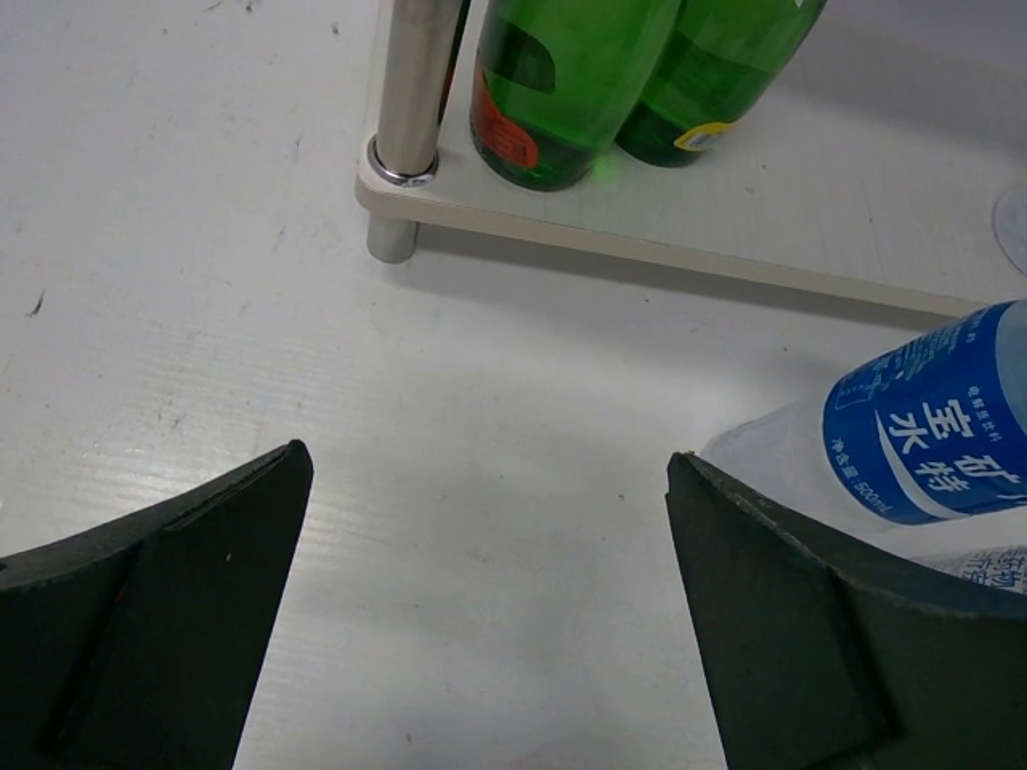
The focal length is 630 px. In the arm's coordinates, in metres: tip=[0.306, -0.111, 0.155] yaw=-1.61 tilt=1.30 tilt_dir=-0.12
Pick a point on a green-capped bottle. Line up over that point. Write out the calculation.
Green-capped bottle: at (565, 64)
Going straight down, the gripper lands at: (403, 551)
Gap right in the picture ≈ 0.026 m
Gap up in the picture ≈ 0.149 m
Picture right, in the arm's axes = (cos(yaw), sin(yaw)) = (cos(-1.61), sin(-1.61)) = (-0.039, -0.999)
Picture up, in the arm's axes = (-sin(yaw), cos(yaw)) = (0.999, -0.039)
Move = gap right · picture right + gap up · picture up = 0.026 · (-0.039, -0.999) + 0.149 · (0.999, -0.039) = (0.148, -0.032) m
New position = tip + move = (0.306, -0.111) + (0.148, -0.032) = (0.454, -0.143) m
Distance to move = √(0.148² + (-0.032)²) = 0.151 m
Lined up to begin with (within 0.02 m)? 0.151 ≥ 0.02, so no
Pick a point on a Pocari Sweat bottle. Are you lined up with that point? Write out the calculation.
Pocari Sweat bottle: at (915, 440)
Going straight down, the gripper lands at: (403, 551)
Gap right in the picture ≈ 0.147 m
Gap up in the picture ≈ 0.025 m
Picture right, in the arm's axes = (cos(yaw), sin(yaw)) = (cos(-1.61), sin(-1.61)) = (-0.039, -0.999)
Picture up, in the arm's axes = (-sin(yaw), cos(yaw)) = (0.999, -0.039)
Move = gap right · picture right + gap up · picture up = 0.147 · (-0.039, -0.999) + 0.025 · (0.999, -0.039) = (0.019, -0.148) m
New position = tip + move = (0.306, -0.111) + (0.019, -0.148) = (0.325, -0.259) m
Distance to move = √(0.019² + (-0.148)²) = 0.149 m
Lined up (within 0.02 m)? 0.149 ≥ 0.02, so no
